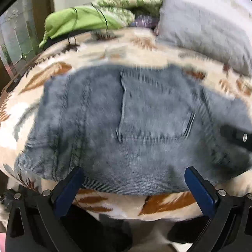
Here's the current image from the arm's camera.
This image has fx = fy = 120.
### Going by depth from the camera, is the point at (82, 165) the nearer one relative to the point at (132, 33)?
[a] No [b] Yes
[b]

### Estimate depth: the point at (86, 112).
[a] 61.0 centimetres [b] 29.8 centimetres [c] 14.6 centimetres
[c]

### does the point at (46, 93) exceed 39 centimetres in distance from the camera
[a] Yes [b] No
[b]

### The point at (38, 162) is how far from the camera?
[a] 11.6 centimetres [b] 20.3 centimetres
[a]

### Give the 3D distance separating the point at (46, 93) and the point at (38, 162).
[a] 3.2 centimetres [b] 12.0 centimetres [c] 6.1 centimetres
[b]

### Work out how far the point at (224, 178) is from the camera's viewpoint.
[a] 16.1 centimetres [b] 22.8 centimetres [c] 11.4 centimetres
[c]

